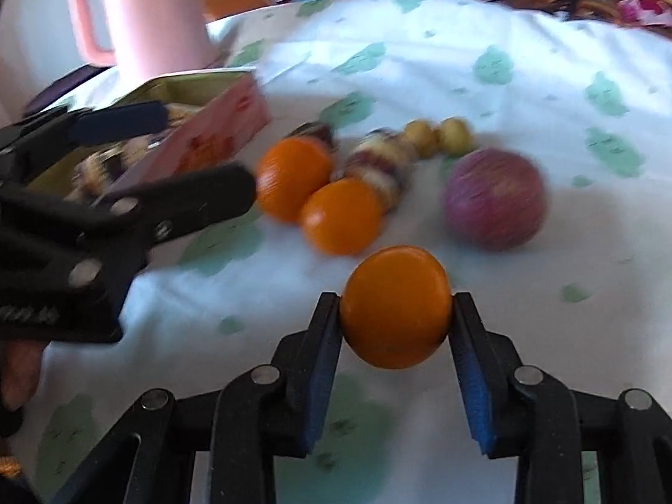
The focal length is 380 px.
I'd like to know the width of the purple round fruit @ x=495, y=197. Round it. About 5cm.
